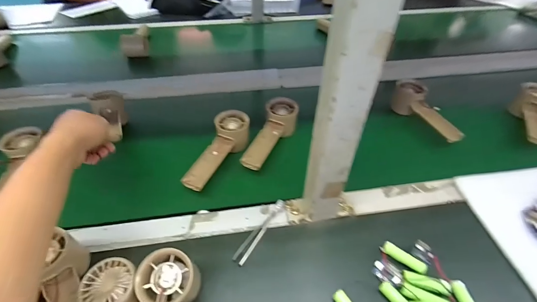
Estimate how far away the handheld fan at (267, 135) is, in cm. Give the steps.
Edges: (288, 98), (254, 170)
True size parallel to the image plane ≈ 13.9 cm
Apparent size = √((288 − 254)² + (170 − 98)²) = 80 px
Focal length ≈ 270 px
Depth = focal length × true size ÷ apparent size = 270 × 13.9 ÷ 80 = 46.9 cm
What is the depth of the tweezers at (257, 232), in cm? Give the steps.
Edges: (283, 201), (238, 263)
True size parallel to the image plane ≈ 10.6 cm
Apparent size = √((283 − 238)² + (263 − 201)²) = 77 px
Depth = focal length × true size ÷ apparent size = 270 × 10.6 ÷ 77 = 37.2 cm
